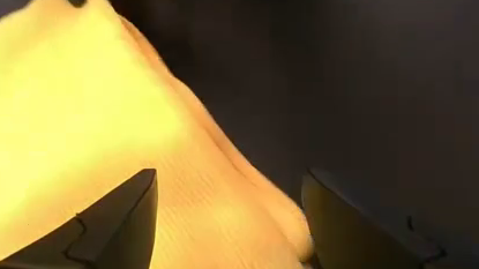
Would the hand remain short of the yellow towel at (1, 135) following a 47 millimetres forward move along its axis? (yes/no) yes
Does the yellow towel appear on the right-hand side relative to the gripper? (yes/no) no
